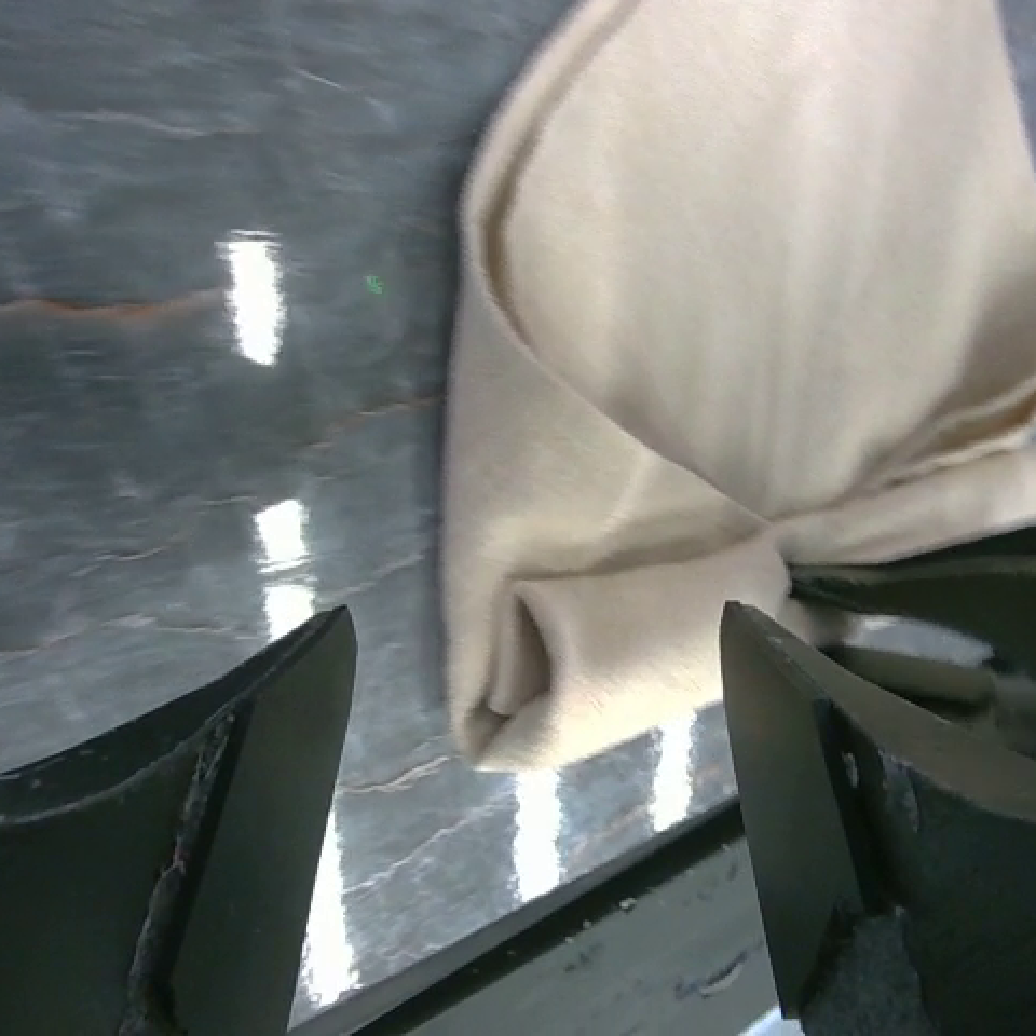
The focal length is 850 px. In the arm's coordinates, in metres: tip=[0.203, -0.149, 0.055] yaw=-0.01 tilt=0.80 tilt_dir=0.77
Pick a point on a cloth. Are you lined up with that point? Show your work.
Cloth: pixel (771, 311)
Going straight down, the gripper lands at: (403, 542)
Error right in the picture ≈ 0.115 m
Error up in the picture ≈ 0.042 m
Picture right, in the arm's axes = (cos(yaw), sin(yaw)) = (cos(-0.01), sin(-0.01)) = (1.000, -0.010)
Picture up, in the arm's axes = (-sin(yaw), cos(yaw)) = (0.010, 1.000)
Move = error right × picture right + error up × picture up = 0.115 × (1.000, -0.010) + 0.042 × (0.010, 1.000) = (0.115, 0.041) m
Goal = tip + move = (0.203, -0.149) + (0.115, 0.041) = (0.318, -0.108) m
Length of the move = √(0.115² + 0.041²) = 0.122 m
Lined up (within 0.02 m)? 0.122 ≥ 0.02, so no
